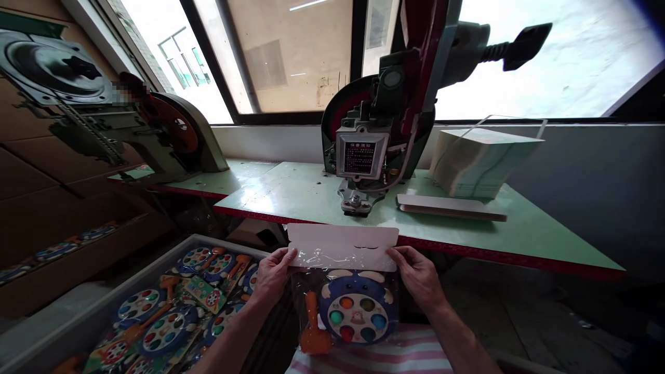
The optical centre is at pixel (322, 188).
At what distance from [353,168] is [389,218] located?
0.25 metres

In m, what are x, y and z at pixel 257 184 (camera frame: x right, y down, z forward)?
(-0.286, -0.022, 0.723)

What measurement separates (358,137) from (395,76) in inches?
4.86

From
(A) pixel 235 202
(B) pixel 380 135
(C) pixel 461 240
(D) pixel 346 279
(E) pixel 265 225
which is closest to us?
(B) pixel 380 135

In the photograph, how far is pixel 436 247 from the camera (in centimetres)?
40.3

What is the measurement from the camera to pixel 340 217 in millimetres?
496

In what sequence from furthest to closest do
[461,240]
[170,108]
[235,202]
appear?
[170,108] → [235,202] → [461,240]

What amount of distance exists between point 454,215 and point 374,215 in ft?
0.67

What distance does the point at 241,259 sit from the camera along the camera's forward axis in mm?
788

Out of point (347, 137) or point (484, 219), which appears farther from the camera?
point (484, 219)

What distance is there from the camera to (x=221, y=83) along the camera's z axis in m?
0.97

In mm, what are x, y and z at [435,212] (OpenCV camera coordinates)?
(301, 86, 432)

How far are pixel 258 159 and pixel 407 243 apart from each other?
111.6 centimetres

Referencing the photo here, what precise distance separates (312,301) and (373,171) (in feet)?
1.27

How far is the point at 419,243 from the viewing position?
1.360ft

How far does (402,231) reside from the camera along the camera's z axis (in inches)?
16.93

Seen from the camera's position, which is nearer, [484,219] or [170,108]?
[484,219]

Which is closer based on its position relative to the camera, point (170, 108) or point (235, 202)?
point (235, 202)

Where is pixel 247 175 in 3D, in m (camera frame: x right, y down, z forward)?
(-0.435, -0.099, 0.948)

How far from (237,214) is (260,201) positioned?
0.313 ft

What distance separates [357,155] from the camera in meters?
0.33

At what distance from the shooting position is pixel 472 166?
1.560ft

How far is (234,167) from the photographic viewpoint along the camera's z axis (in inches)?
42.28
